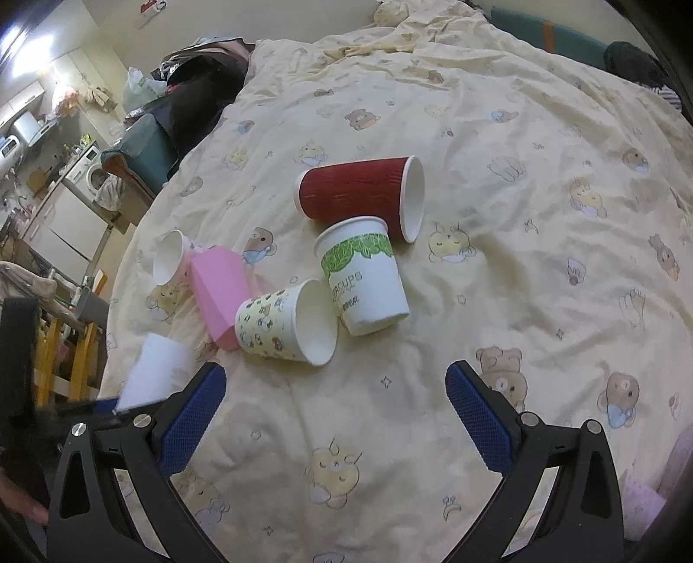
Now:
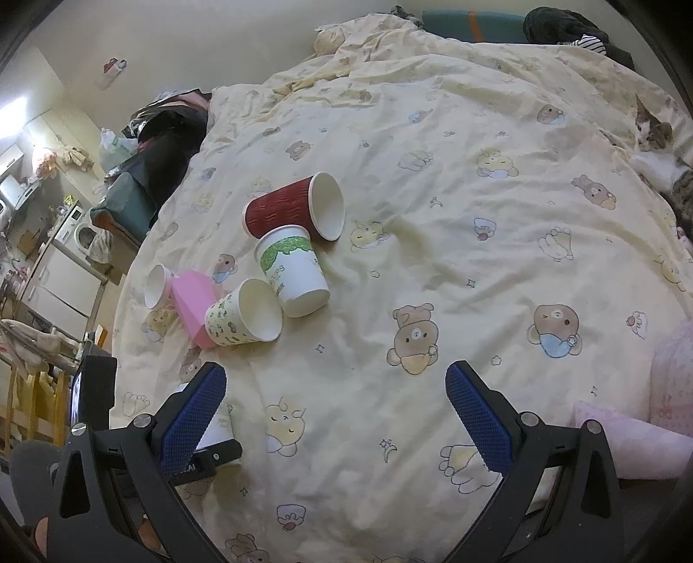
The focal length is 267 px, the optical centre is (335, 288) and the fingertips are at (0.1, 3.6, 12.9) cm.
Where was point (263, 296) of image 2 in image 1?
[318, 301]
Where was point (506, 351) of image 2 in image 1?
[577, 415]
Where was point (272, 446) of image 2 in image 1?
[319, 496]
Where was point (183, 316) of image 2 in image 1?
[201, 302]
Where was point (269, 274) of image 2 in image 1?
[336, 278]
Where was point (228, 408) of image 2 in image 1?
[254, 433]
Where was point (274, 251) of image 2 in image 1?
[350, 249]
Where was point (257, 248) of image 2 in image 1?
[319, 236]
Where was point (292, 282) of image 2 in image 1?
[369, 296]
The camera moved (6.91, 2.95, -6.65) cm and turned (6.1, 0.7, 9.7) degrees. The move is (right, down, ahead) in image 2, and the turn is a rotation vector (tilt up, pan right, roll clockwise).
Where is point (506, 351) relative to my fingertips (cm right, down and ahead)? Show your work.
In image 1: (577, 415)
Lens distortion: too large to triangulate
Estimated depth ≈ 18.6 cm
Right of the camera ≈ 14.3 cm
Down from the camera ≈ 5.4 cm
Offset = (right, down, depth) − fingertips = (14.3, 5.4, 18.6) − (0.1, 3.6, 12.9) = (14.2, 1.8, 5.7) cm
Is that point where the fingertips would close? no
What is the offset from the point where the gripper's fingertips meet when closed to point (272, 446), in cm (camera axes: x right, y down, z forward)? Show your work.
In image 1: (319, 496)
Lens distortion: too large to triangulate
Estimated depth ≈ 20.8 cm
Right of the camera ≈ -5.7 cm
Down from the camera ≈ 14.4 cm
Offset = (right, down, depth) − fingertips = (-5.7, 14.4, 20.8) − (0.1, 3.6, 12.9) = (-5.8, 10.8, 7.9) cm
Is that point where the fingertips would close? no
